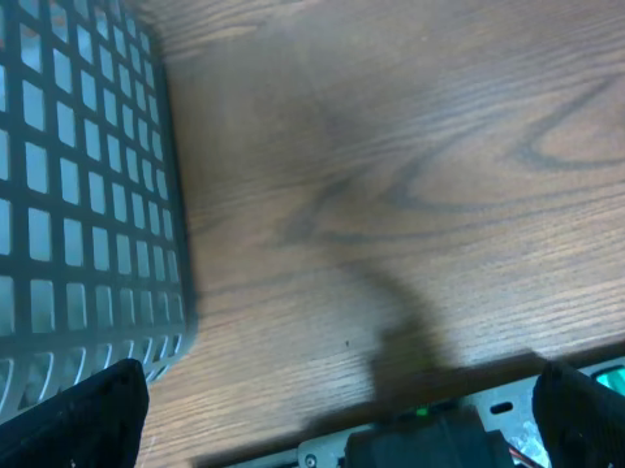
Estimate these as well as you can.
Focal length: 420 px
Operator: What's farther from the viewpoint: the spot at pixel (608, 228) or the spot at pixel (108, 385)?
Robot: The farther one is the spot at pixel (608, 228).
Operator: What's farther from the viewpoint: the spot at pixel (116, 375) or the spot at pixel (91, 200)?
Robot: The farther one is the spot at pixel (91, 200).
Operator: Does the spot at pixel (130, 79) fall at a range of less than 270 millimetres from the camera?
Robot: no
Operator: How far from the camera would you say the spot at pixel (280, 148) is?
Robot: That's 398 millimetres.
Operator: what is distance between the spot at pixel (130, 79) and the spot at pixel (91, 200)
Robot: roughly 138 millimetres
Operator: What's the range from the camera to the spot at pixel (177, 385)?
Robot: About 382 millimetres from the camera.
